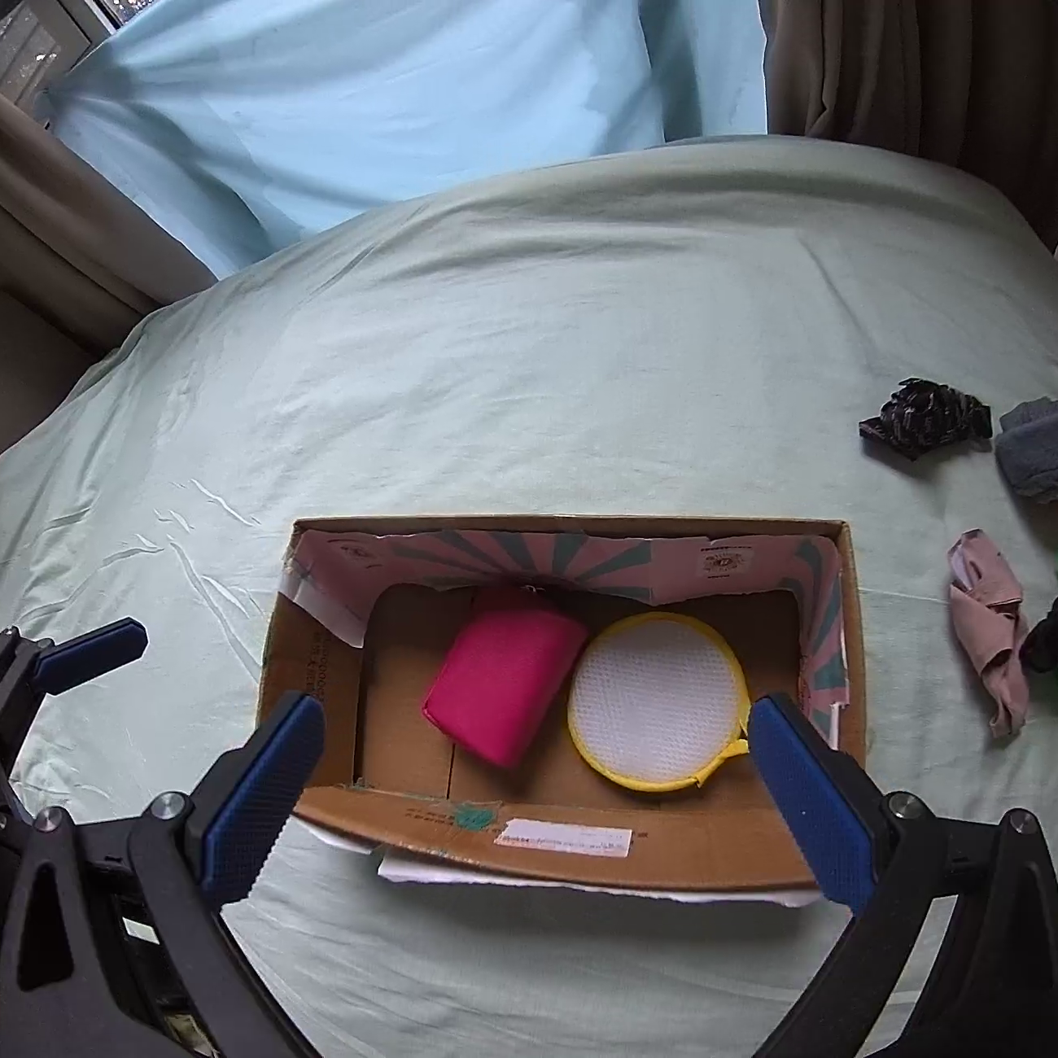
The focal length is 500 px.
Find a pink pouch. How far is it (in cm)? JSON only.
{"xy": [504, 684], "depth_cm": 27.3}
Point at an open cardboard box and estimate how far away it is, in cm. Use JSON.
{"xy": [338, 651], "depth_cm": 30.9}
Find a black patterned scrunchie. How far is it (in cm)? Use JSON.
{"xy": [927, 416], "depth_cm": 24.8}
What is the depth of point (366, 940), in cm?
26.8
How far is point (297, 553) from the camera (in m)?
0.280
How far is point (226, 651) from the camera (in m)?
0.386
